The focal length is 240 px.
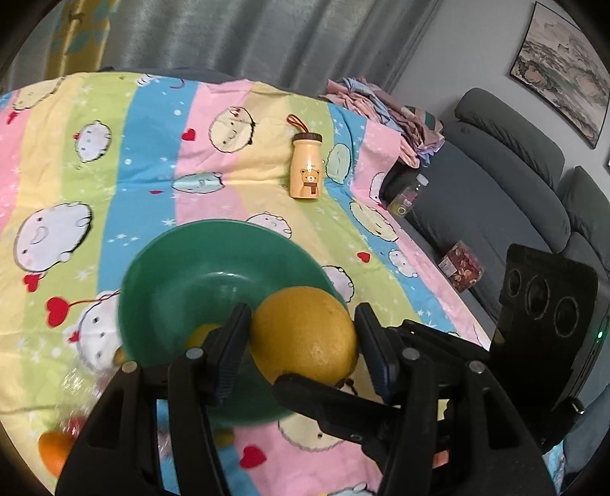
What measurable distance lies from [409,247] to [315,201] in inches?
11.38

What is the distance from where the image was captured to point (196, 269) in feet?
0.84

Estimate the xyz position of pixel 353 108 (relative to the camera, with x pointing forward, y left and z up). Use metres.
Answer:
(0.590, -0.140, 0.415)

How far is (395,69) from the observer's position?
973 millimetres

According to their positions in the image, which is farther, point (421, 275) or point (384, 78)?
point (384, 78)

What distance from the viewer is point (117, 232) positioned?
25.7cm

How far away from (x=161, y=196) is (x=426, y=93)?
52.65 inches

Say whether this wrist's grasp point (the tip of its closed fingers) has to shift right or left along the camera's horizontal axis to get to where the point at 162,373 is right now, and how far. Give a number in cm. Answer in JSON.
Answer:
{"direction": "left", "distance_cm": 5.3}

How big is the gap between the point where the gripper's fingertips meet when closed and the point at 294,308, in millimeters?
33

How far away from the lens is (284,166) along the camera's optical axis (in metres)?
0.50

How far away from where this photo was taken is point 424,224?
0.69 meters

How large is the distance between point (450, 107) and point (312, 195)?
41.37 inches

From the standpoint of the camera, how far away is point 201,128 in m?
0.35

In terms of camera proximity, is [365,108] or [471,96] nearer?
[365,108]

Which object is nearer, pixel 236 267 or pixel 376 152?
pixel 236 267

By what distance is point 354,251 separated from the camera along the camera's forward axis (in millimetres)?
439

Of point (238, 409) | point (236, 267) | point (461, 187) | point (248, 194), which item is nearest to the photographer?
point (238, 409)

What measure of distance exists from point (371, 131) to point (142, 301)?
2.129 feet

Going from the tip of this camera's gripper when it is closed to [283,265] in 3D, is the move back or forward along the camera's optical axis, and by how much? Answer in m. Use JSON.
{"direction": "forward", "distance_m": 0.148}

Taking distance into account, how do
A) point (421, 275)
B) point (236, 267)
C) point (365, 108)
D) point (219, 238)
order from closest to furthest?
point (219, 238) < point (236, 267) < point (421, 275) < point (365, 108)

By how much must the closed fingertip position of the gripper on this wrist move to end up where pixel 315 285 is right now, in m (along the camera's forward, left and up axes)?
(0.124, -0.011, -0.005)

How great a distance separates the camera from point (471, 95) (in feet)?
2.25

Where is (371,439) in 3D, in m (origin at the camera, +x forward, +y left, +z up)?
(0.061, -0.024, -0.069)

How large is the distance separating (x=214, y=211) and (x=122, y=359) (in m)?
0.27

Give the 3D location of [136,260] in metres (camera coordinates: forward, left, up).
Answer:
(0.171, 0.154, -0.010)

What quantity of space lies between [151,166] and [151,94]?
0.14 m

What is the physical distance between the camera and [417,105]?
101.0 centimetres
